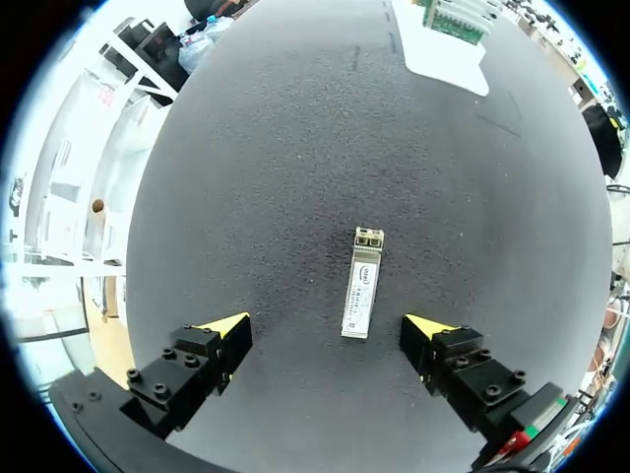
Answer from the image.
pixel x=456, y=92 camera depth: 11.0 cm
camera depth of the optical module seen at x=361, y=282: 10.0 cm
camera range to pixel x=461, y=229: 10.4 cm
